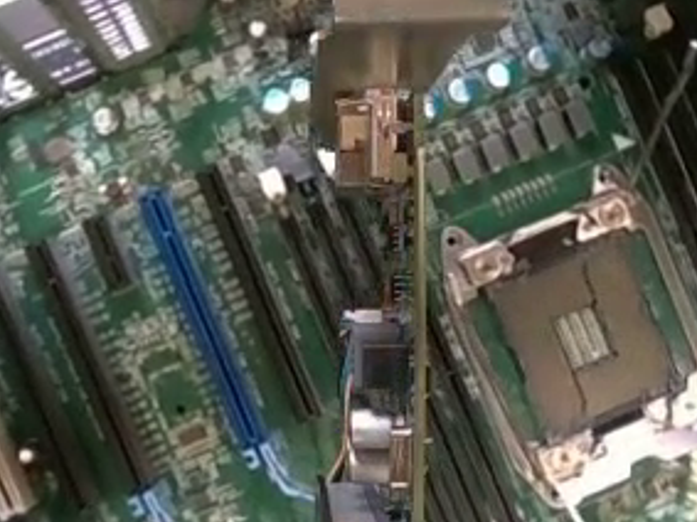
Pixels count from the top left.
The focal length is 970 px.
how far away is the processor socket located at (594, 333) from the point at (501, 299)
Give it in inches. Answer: That's roughly 1.4 inches.
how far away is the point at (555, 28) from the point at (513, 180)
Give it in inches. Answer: That's roughly 2.1 inches.
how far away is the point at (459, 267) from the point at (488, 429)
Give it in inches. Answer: That's roughly 2.2 inches.
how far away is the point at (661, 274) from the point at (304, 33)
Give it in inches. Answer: That's roughly 5.7 inches.
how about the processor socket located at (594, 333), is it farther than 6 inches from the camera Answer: yes
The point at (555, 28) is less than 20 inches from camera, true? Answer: yes
